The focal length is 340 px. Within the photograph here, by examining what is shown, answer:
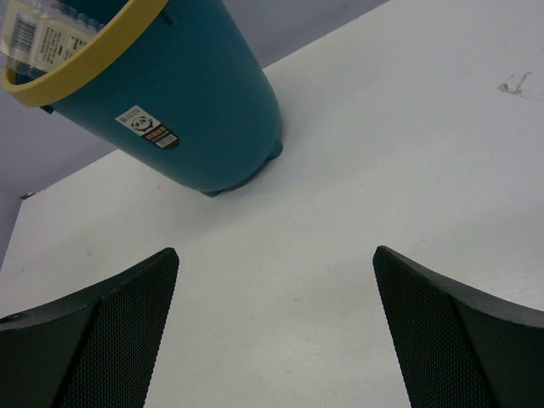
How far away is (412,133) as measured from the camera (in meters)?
0.409

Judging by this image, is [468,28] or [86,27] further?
[468,28]

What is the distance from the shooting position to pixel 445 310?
0.088 meters

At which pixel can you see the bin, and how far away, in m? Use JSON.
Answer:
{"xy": [195, 110], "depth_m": 0.351}

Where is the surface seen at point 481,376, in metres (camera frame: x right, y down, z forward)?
(0.045, 0.037, 0.073)

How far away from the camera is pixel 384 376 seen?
316 mm

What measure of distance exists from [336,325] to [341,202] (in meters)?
0.146

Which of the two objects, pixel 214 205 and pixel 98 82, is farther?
pixel 214 205

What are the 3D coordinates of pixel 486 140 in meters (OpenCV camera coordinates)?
(0.228, -0.075, 0.364)

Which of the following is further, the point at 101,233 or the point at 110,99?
the point at 101,233

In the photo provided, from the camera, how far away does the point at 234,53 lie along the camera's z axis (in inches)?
14.07

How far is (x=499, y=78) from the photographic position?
0.387 metres

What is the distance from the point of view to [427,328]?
3.87 inches

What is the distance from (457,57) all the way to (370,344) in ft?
1.213

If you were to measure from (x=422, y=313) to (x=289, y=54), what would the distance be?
60.9 centimetres

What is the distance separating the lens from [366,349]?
1.090 feet

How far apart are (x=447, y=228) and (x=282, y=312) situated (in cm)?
20.3

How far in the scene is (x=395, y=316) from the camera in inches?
4.91
